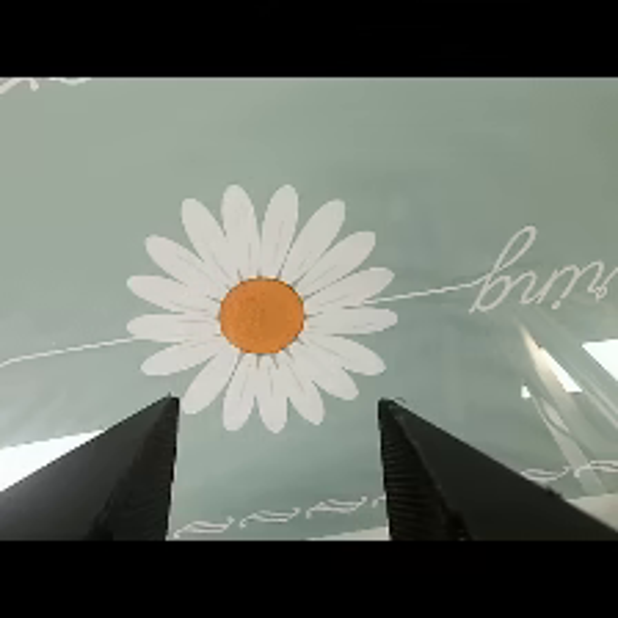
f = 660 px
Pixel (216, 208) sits 279 mm from the camera.
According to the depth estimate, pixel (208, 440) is 324 mm from the camera.
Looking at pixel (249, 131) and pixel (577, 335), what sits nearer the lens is pixel (249, 131).
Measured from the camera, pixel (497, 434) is 333 mm away.
